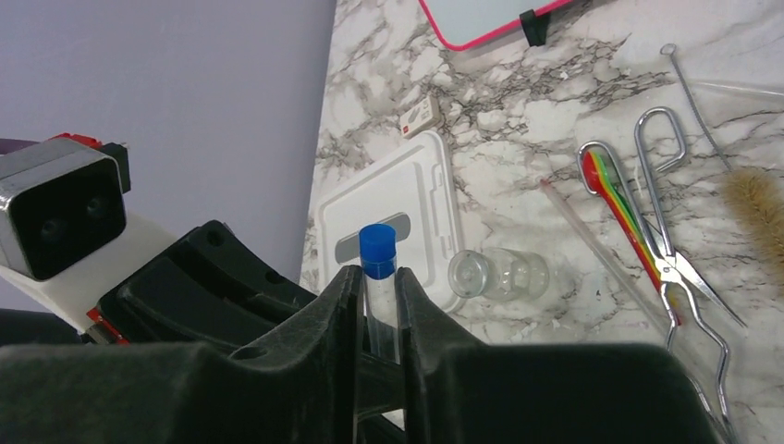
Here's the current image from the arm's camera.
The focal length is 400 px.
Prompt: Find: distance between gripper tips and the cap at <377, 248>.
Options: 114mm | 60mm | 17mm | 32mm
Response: 17mm

